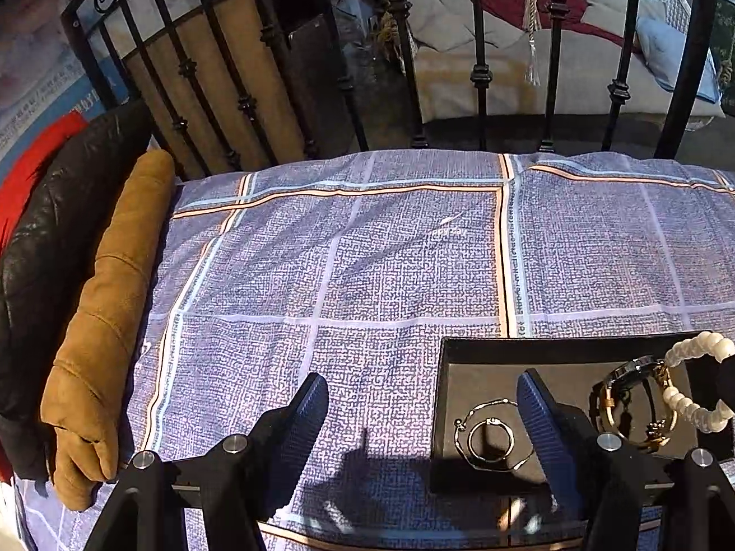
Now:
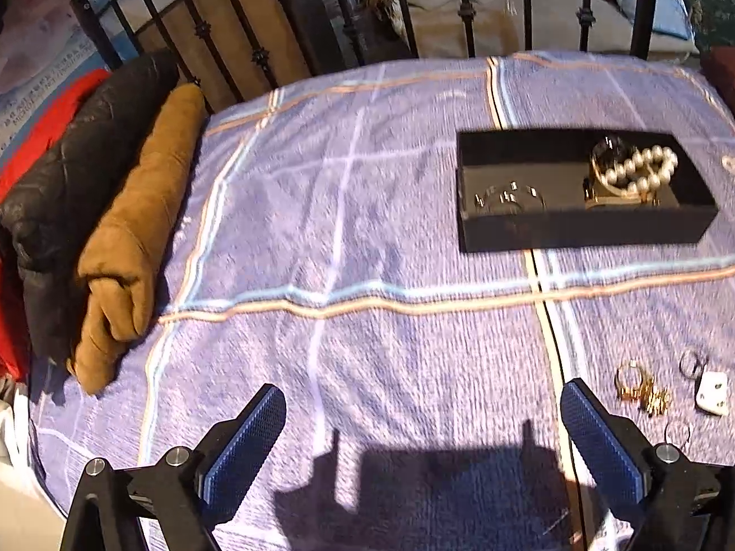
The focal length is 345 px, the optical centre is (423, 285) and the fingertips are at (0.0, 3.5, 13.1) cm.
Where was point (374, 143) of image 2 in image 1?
[345, 300]
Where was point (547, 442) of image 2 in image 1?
out of view
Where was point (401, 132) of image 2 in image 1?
[379, 287]
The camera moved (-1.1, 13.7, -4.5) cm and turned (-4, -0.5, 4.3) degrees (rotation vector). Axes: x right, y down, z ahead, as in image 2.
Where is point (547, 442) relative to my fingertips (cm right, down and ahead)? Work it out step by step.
Match in image 1: out of view, so can't triangulate
Depth by eye ≈ 16.2 cm
Right of the camera ≈ 6.6 cm
Down from the camera ≈ 8.4 cm
Offset = (right, down, depth) - fingertips = (6.6, 8.4, 16.2) - (0.0, 3.5, 13.1) = (6.6, 4.9, 3.1) cm
Between the fingers? no
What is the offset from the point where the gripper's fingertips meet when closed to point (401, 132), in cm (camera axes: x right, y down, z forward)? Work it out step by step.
Match in image 1: (379, 287)
Lens distortion: too large to triangulate
Depth by eye ≈ 31.9 cm
Right of the camera ≈ -2.2 cm
Down from the camera ≈ -15.2 cm
Offset = (right, down, depth) - fingertips = (-2.2, -15.2, 31.9) - (0.0, 3.5, 13.1) = (-2.2, -18.7, 18.8) cm
Between the fingers? no
